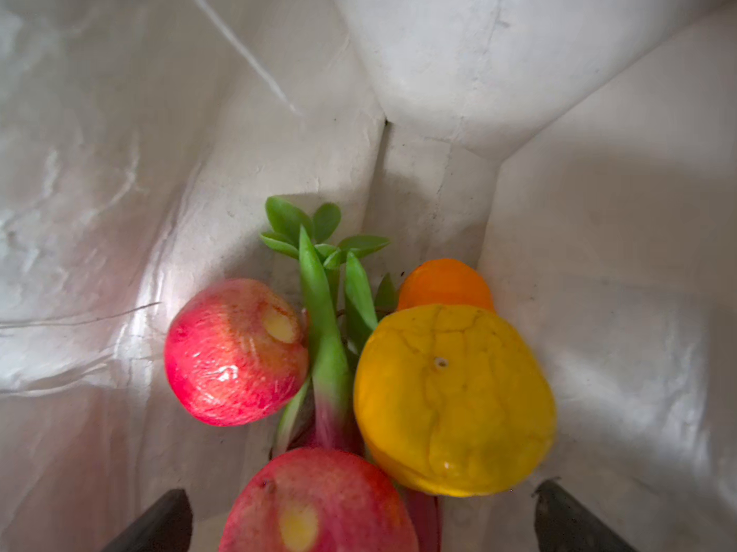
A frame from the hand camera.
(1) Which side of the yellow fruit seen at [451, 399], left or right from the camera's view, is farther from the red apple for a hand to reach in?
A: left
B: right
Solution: B
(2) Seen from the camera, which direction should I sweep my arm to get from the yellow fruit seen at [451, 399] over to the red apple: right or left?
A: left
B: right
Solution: A
